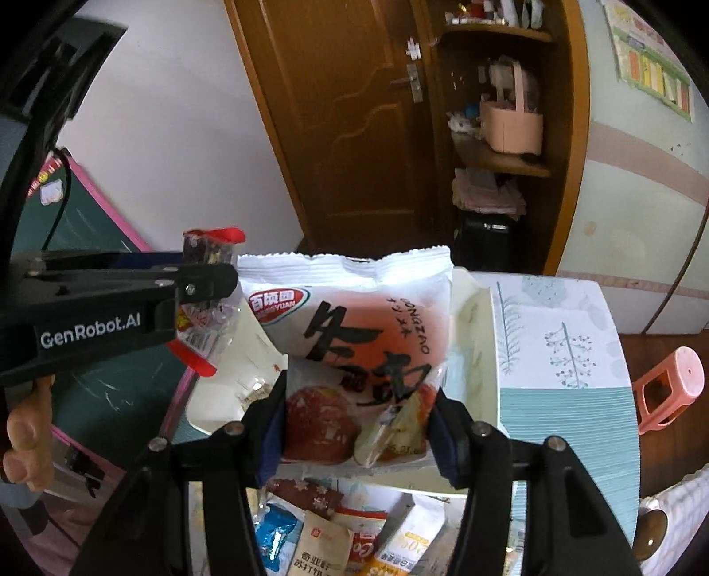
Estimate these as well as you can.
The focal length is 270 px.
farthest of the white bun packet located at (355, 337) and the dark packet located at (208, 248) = the dark packet
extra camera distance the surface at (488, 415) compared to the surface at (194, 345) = 76 millimeters
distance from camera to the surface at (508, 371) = 292 millimeters
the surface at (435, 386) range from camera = 90 millimeters
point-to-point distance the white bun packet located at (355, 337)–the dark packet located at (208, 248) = 95 millimeters
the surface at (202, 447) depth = 63 millimeters
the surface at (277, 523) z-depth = 210 millimeters
